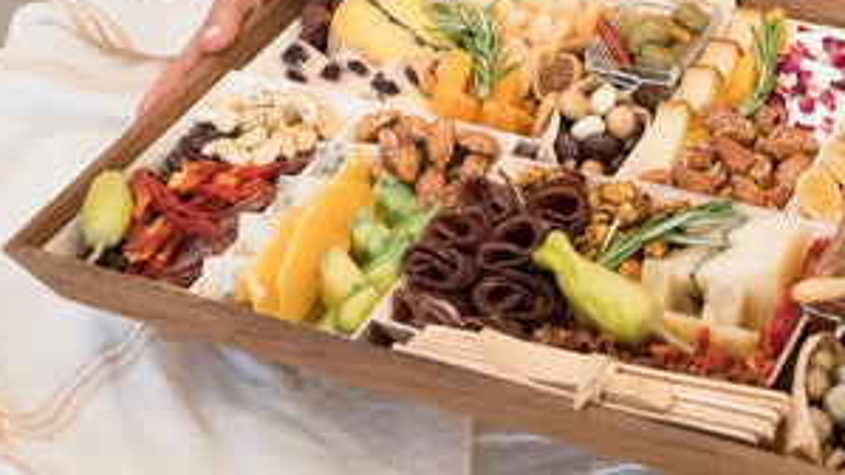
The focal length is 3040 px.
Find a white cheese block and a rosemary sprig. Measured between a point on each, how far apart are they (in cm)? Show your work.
White cheese block: pixel (758, 264), depth ≈ 139.5 cm
Rosemary sprig: pixel (671, 233), depth ≈ 142.2 cm
Gap in the image plane ≈ 4.2 cm
Depth gap = 142.2 − 139.5 = 2.7 cm
Distance = √(gap in the image plane² + depth gap²) = √(4.2² + 2.7²) = 5.0 cm
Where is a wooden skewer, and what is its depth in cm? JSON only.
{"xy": [614, 388], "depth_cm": 131.1}
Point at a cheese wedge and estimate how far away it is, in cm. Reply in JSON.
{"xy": [385, 26], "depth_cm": 160.9}
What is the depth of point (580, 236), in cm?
142.4
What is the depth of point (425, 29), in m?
1.609
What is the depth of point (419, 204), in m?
1.460
